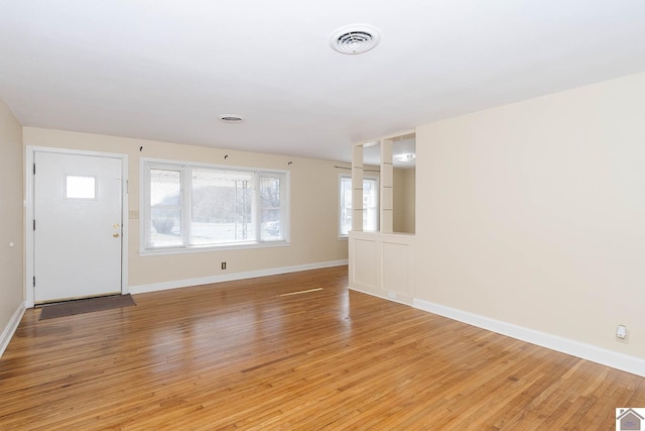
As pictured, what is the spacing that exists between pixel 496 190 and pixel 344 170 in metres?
4.22

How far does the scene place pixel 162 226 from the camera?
5348 millimetres

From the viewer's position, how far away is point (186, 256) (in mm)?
5484

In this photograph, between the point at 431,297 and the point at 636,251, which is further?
the point at 431,297

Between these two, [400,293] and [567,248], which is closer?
[567,248]

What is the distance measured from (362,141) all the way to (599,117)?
291 cm

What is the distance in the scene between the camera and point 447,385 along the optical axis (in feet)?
7.95

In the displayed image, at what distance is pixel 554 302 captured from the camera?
10.1ft

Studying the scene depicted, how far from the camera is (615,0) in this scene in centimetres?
169

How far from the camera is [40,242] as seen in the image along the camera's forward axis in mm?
4387

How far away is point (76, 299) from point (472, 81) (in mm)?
5388

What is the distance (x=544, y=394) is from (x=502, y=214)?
5.58ft

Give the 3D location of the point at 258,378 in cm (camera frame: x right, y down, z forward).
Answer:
(-47, 119, 252)

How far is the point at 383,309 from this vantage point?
4.23 m

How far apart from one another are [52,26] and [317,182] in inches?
209

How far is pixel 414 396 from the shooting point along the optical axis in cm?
228

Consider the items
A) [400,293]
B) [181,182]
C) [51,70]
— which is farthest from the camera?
[181,182]

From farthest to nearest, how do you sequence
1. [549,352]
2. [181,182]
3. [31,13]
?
[181,182] → [549,352] → [31,13]

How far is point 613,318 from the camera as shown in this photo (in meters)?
2.75

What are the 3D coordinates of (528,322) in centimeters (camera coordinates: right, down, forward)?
(196, 102, 326)

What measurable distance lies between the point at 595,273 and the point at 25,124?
244 inches

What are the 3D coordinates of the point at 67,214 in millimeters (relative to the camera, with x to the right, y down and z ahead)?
(-3387, -13, 4539)

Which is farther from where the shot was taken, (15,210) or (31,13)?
(15,210)
